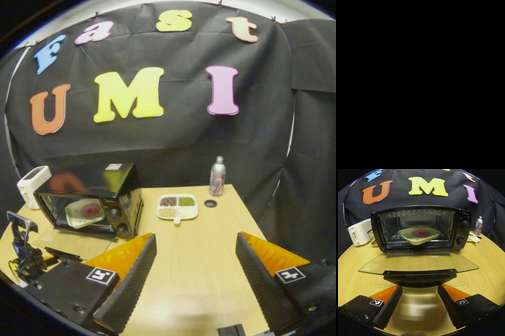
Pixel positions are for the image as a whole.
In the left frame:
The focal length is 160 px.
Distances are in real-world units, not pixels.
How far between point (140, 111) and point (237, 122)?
0.48 metres

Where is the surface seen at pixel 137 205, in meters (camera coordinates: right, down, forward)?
(-0.114, 0.154, 0.569)

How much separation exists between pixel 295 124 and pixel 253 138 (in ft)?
0.94

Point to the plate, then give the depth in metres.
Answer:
[85,212], 0.503 metres

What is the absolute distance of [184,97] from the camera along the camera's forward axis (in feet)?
2.26

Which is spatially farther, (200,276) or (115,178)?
(115,178)

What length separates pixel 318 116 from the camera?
0.47 metres

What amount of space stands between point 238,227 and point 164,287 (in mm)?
333

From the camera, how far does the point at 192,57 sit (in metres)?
0.61

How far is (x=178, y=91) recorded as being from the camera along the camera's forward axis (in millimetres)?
680

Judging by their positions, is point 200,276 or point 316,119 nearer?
point 200,276

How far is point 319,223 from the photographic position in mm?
474

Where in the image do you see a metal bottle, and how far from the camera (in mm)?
(217, 177), 636 mm

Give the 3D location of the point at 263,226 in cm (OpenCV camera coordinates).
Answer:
(69.4, 48.8, 95.3)

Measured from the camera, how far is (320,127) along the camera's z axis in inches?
18.54

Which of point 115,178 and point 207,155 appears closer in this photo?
point 115,178

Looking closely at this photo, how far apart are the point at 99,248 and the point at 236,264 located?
42.2cm

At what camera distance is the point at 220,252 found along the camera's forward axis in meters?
0.39

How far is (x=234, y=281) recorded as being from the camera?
280 mm

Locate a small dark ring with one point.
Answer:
(211, 204)
